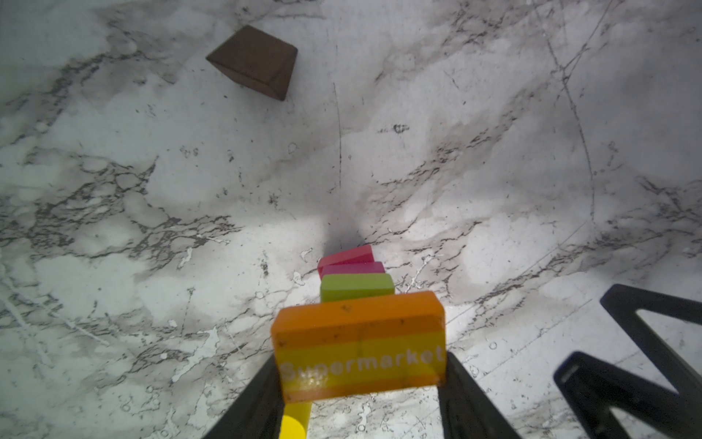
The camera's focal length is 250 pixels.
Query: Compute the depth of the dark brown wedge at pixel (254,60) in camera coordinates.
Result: Approximately 117 mm
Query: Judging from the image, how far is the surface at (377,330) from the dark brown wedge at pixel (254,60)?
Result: Approximately 125 mm
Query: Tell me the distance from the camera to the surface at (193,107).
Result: Approximately 137 mm
